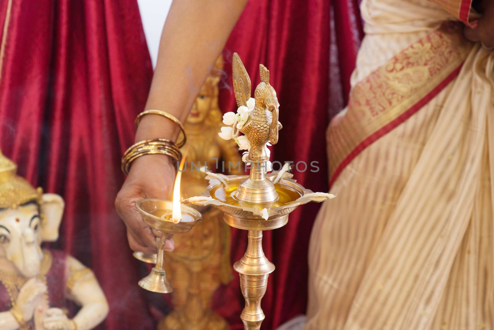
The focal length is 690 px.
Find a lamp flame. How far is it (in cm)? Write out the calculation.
Position in the image: (177, 192)
Endpoints: (174, 222), (187, 147)
Size in the image = sqrt((187 - 174)**2 + (222 - 147)**2) = 76 px
Real size ~ 7.0 cm
Depth = focal length * real size / size in the image = 690 * 7.0 / 76 = 63.6 cm
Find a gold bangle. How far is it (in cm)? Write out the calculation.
Position in the image: (151, 147)
Endpoints: (125, 151), (176, 146)
Size in the image = sqrt((176 - 125)**2 + (151 - 146)**2) = 51 px
Real size ~ 6.5 cm
Depth = focal length * real size / size in the image = 690 * 6.5 / 51 = 87.9 cm
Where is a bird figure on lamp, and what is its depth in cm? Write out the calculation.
Position in the image: (252, 113)
Endpoints: (237, 54), (257, 159)
Size in the image = sqrt((257 - 237)**2 + (159 - 54)**2) = 107 px
Real size ~ 10.0 cm
Depth = focal length * real size / size in the image = 690 * 10.0 / 107 = 64.5 cm
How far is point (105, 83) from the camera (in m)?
1.112
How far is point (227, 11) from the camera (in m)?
0.963
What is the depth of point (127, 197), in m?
0.843
